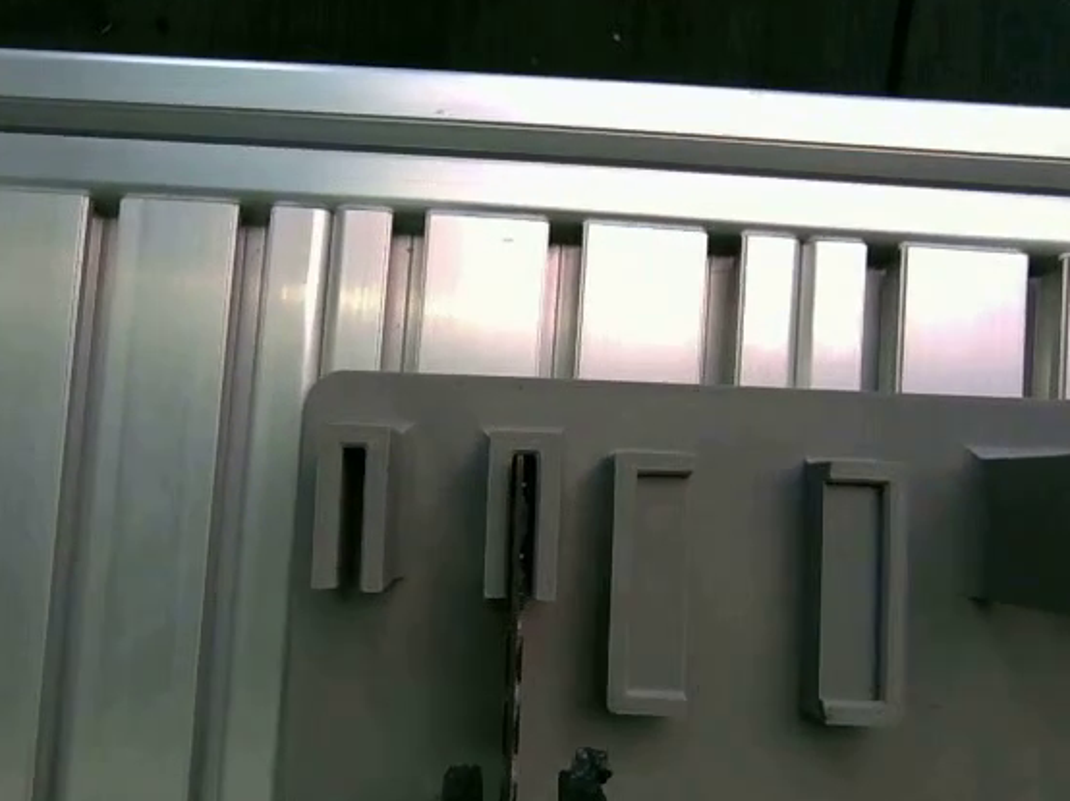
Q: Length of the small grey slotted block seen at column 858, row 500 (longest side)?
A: 5.9cm
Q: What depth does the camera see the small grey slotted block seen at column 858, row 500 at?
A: 17.2cm
